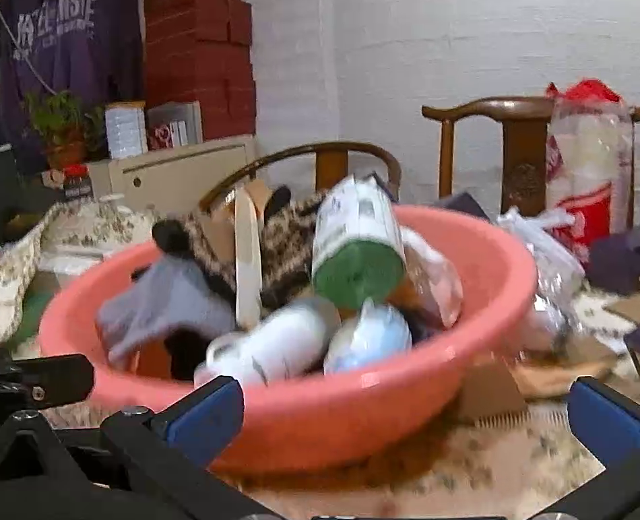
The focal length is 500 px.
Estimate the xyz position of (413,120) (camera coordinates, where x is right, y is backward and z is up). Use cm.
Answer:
(29.0, -153.9, 44.5)

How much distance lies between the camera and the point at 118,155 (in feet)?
4.63

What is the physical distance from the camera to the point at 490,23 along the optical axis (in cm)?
131.4

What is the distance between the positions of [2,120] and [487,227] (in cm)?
179.0

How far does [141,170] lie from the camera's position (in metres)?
1.37

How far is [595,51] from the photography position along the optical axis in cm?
119.2

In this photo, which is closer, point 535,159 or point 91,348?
point 91,348

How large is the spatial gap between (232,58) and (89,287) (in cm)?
151.9

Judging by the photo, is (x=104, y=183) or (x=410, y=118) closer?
(x=104, y=183)

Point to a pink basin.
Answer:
[326,415]

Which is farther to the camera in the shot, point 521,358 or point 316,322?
point 521,358

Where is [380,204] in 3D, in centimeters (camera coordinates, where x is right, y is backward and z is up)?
(3.9, -32.9, 3.7)

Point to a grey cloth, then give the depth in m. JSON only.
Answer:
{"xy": [156, 314], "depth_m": 0.312}

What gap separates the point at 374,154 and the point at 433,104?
245mm

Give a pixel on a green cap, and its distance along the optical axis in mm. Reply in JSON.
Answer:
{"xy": [357, 248], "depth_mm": 291}

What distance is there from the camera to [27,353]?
50.6 centimetres

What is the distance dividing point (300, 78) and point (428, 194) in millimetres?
631

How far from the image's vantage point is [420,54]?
146.6 cm

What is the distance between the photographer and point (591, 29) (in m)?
1.18

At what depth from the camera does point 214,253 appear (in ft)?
1.10
